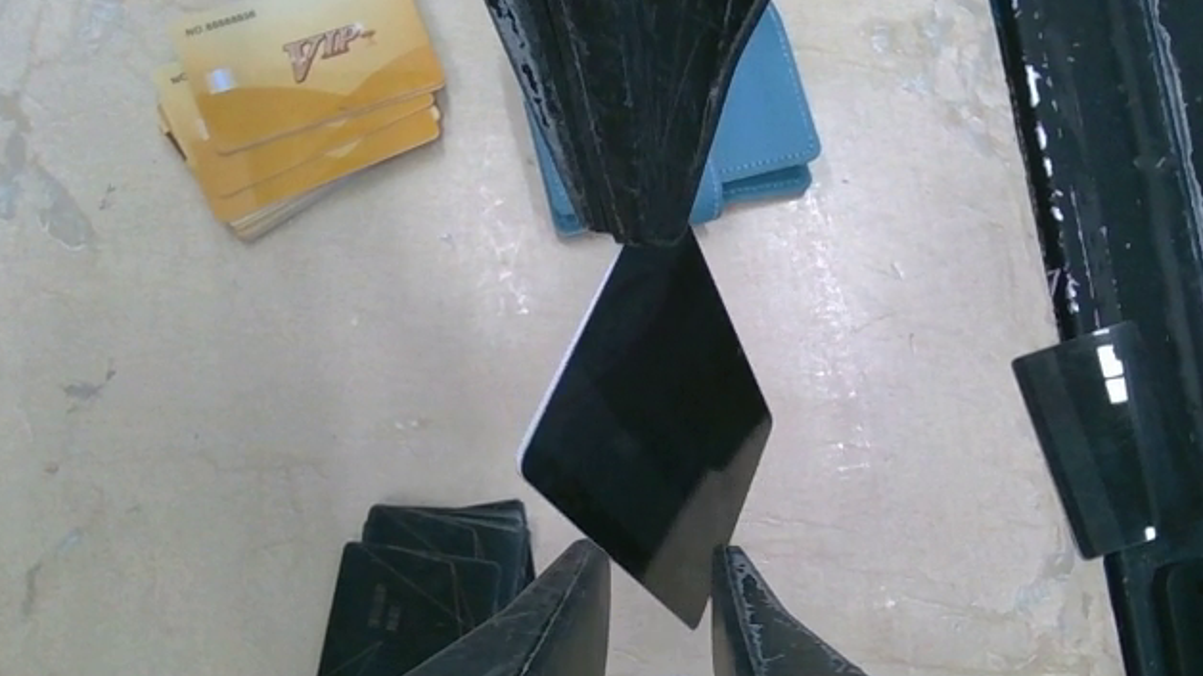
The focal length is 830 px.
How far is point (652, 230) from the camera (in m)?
0.117
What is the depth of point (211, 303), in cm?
29.6
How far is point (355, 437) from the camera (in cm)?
29.6
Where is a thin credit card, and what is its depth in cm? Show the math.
Position in the image: (309, 52)
Opposite edges: (192, 89), (421, 21)
Apparent size = sqrt((421 - 192)^2 + (89 - 21)^2) = 239 px
Actual size ≈ 8.6 cm
Depth = focal length * actual size / apparent size = 830 * 8.6 / 239 = 29.9 cm
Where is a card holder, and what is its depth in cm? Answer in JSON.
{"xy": [765, 142], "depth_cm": 31.4}
